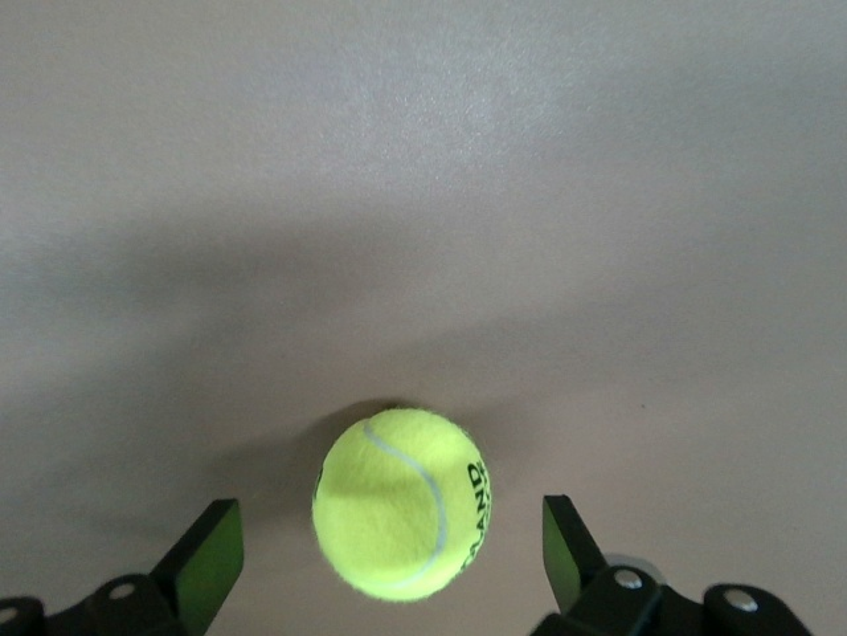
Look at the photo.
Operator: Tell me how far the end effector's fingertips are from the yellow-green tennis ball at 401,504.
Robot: 3 mm
